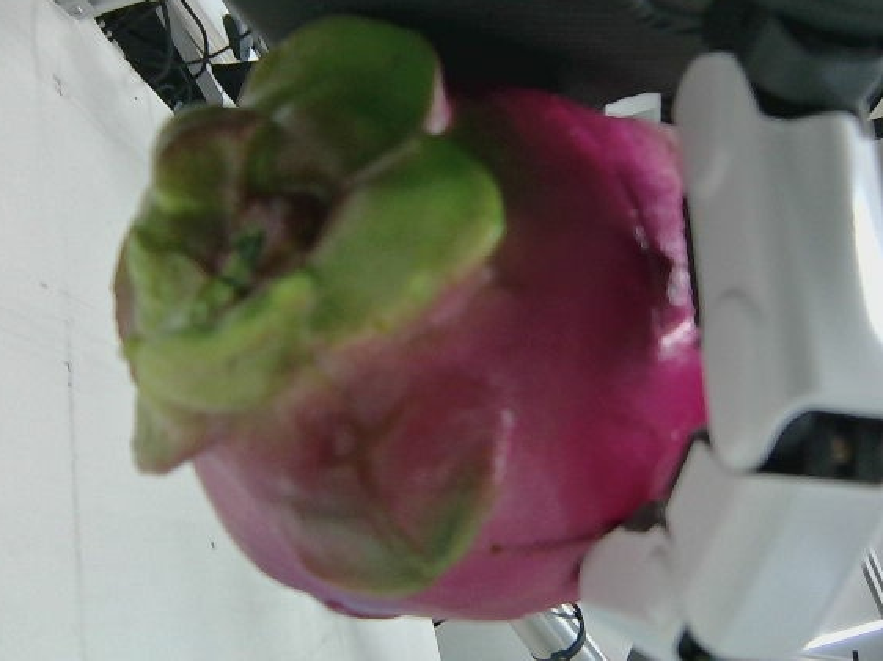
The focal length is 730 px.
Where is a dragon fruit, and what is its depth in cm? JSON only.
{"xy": [404, 295], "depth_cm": 8.2}
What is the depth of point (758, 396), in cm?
7.2
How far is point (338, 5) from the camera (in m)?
0.089
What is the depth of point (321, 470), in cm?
8.5
